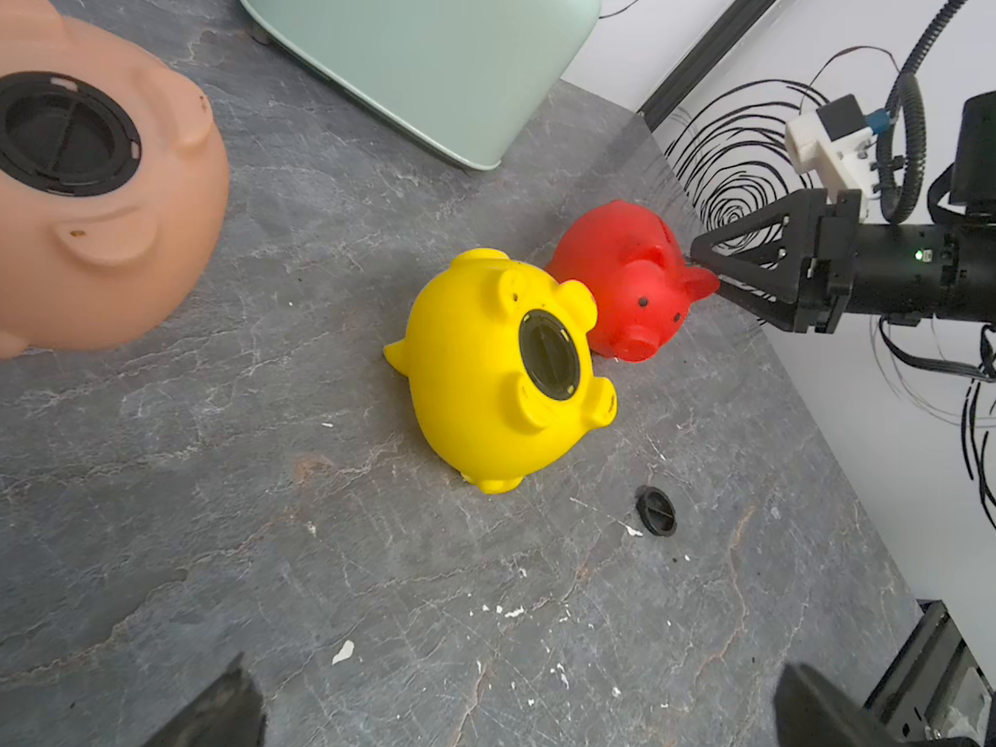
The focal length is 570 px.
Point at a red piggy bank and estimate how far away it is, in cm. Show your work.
Pixel: (618, 252)
Opposite edges: (571, 226), (674, 334)
Span in pixels = √((674 − 571)² + (334 − 226)²) = 149 px
True span ≈ 11.2 cm
Distance from the camera = focal length × true span ÷ span in pixels = 570 × 11.2 ÷ 149 = 42.8 cm
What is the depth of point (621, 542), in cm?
39.1
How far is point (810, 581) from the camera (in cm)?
51.6
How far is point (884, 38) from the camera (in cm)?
68.3
